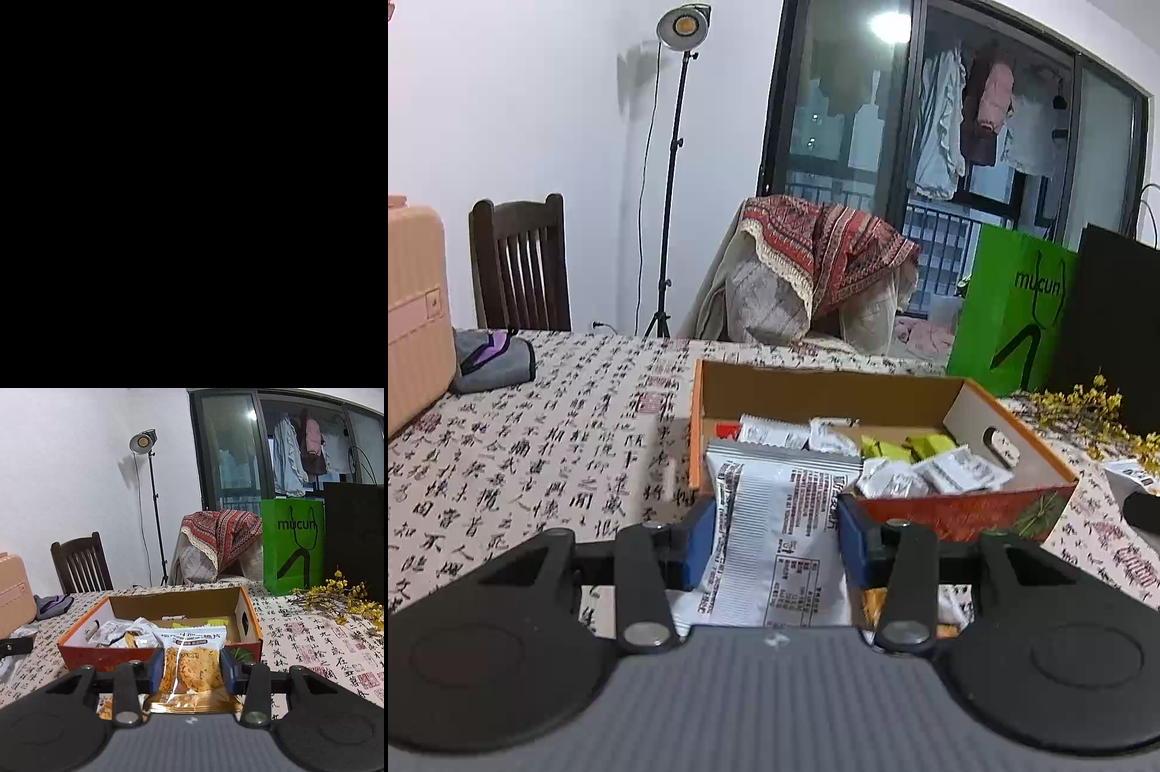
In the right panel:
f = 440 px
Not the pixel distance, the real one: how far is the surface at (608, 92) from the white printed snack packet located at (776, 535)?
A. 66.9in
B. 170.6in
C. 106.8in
A
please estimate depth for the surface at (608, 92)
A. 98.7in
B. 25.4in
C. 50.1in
C
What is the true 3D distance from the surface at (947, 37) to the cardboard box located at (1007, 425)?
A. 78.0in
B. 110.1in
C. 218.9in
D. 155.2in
B
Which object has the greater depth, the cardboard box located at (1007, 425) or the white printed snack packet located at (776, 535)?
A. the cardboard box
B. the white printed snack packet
A
